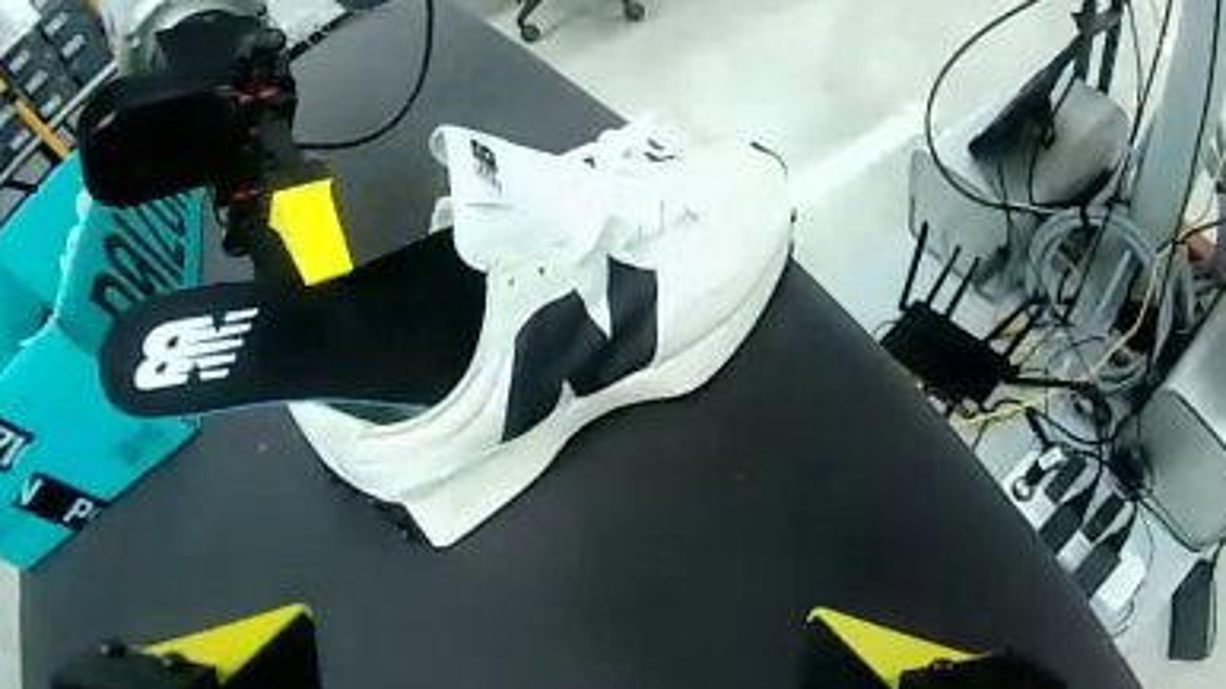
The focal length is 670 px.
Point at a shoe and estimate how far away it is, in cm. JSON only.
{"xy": [630, 252], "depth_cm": 31.3}
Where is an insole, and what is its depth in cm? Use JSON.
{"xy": [389, 331], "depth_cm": 27.9}
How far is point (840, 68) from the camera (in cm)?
155.9
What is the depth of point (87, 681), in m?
0.061
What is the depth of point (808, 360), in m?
0.331
